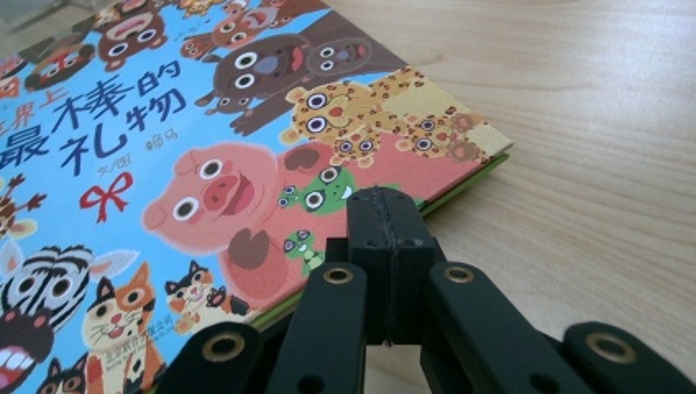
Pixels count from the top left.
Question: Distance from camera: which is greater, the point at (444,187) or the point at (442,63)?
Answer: the point at (442,63)

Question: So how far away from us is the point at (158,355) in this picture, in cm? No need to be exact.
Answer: approx. 9 cm

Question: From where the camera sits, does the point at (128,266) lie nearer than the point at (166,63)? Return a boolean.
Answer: true

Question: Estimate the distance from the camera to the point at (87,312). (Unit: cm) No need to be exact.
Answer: approx. 10 cm

